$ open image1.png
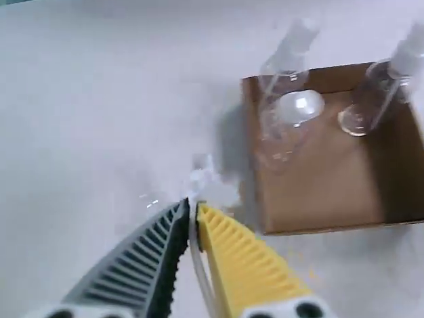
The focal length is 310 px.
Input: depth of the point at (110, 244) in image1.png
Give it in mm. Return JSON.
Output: {"value_mm": 304}
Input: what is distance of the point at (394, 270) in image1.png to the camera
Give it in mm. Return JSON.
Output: {"value_mm": 293}
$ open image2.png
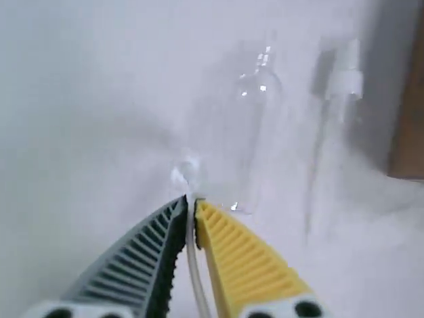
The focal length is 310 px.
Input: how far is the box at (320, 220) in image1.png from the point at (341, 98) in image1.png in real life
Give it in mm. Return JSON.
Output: {"value_mm": 132}
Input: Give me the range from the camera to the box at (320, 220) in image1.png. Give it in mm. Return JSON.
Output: {"value_mm": 302}
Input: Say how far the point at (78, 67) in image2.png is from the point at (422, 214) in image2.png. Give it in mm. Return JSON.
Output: {"value_mm": 262}
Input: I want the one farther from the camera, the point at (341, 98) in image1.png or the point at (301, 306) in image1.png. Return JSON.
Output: {"value": "point at (341, 98) in image1.png"}
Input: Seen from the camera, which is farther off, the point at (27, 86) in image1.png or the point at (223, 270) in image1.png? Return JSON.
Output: {"value": "point at (27, 86) in image1.png"}
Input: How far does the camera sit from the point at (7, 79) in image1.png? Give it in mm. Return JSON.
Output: {"value_mm": 339}
